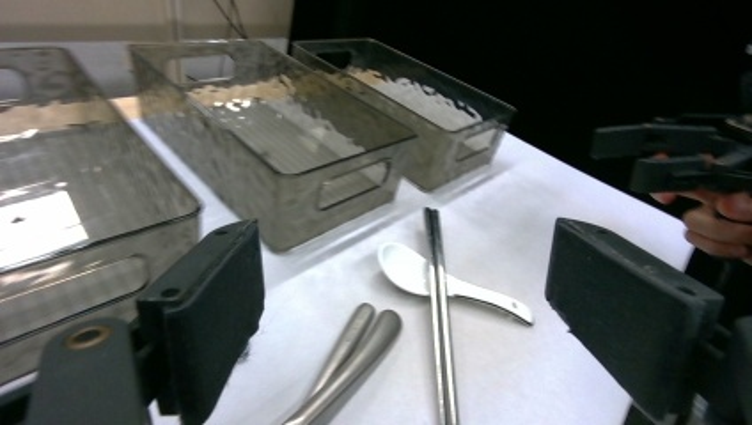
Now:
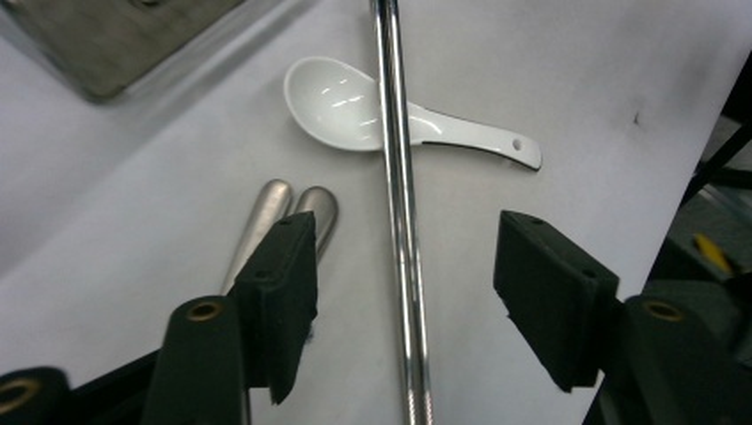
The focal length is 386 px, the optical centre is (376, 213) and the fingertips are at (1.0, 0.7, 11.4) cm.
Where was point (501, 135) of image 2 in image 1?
[504, 298]
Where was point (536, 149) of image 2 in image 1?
[528, 311]
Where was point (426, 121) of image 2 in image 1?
[457, 284]
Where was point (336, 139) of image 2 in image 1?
[404, 284]
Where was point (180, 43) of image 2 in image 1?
[321, 231]
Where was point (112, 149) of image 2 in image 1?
[279, 275]
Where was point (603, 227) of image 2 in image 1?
[584, 370]
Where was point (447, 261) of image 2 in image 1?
[471, 369]
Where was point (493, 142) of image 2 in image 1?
[499, 301]
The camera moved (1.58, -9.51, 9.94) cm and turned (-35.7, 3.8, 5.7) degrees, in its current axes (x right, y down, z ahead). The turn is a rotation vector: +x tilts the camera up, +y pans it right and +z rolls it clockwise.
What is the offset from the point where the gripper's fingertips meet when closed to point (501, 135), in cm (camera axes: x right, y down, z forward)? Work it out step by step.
Match in image 1: (504, 298)
Lens distortion: small
Corrected for the turn = (504, 298) rotated by (35.7, -3.8, -5.7) degrees = (479, 35)
Shift in y = 35 - 135 = -100 px
Pixels from centre = 35 - 213 = -178 px
Depth = (focal length * move down - pixels from centre * move ahead) / shift = (386 * (-9.51) - (-178) * 9.94) / (-100) = (-3670.86 - (-1769.32)) / (-100) = -1901.54 / (-100) = 19.0 cm
Right of the camera = (x - centre x) * depth / focal length = (501 - 376) * 19.0 / 386 = 6.2 cm
Down from the camera = (y - centre y) * depth / focal length = (135 - 213) * 19.0 / 386 = -3.8 cm
From the fingertips = (right, down, depth) - fingertips = (6.2, -3.8, 19.0) - (1.0, 0.7, 11.4) = (5.2, -4.5, 7.6) cm
If I closed now, would that point be between the fingertips? no
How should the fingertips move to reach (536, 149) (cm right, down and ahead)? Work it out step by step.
Match in image 1: (528, 311)
Lens distortion: small
Corrected for the turn = (528, 311) rotated by (35.7, -3.8, -5.7) degrees = (502, 47)
Shift in y = 47 - 149 = -102 px
Pixels from centre = 47 - 213 = -166 px
Depth = (focal length * move down - pixels from centre * move ahead) / shift = (386 * (-9.51) - (-166) * 9.94) / (-102) = (-3670.86 - (-1650.04)) / (-102) = -2020.82 / (-102) = 19.8 cm
Right of the camera = (x - centre x) * depth / focal length = (536 - 376) * 19.8 / 386 = 8.2 cm
Down from the camera = (y - centre y) * depth / focal length = (149 - 213) * 19.8 / 386 = -3.3 cm
From the fingertips = (right, down, depth) - fingertips = (8.2, -3.3, 19.8) - (1.0, 0.7, 11.4) = (7.2, -4.0, 8.4) cm
If I closed now, would that point be between the fingertips? no
